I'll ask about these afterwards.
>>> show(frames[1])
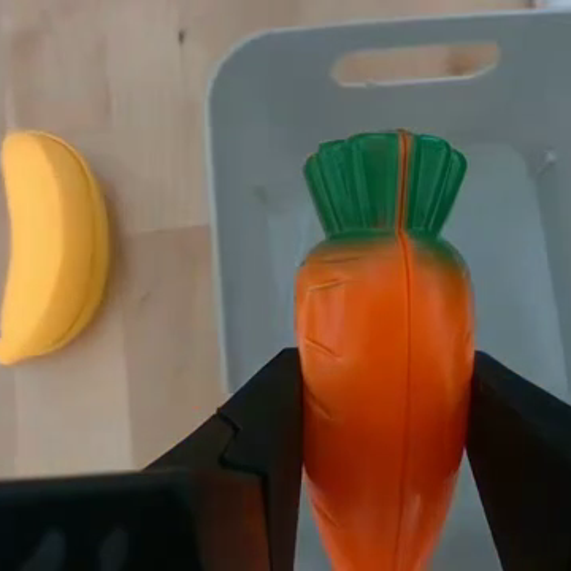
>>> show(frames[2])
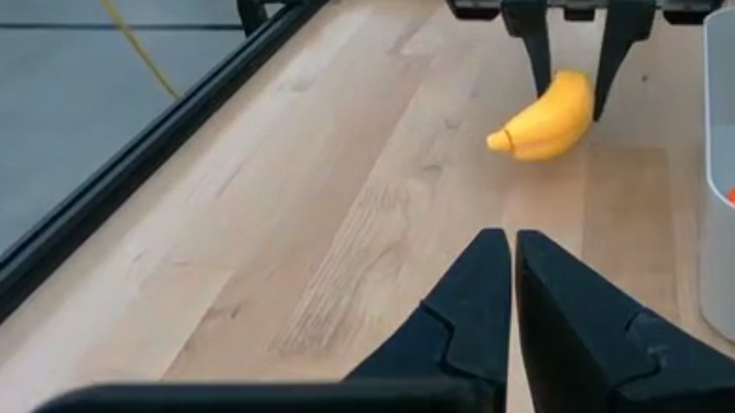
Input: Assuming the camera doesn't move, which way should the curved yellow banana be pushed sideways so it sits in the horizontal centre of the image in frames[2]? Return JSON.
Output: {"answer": "left"}
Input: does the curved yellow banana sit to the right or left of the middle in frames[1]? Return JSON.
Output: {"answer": "left"}
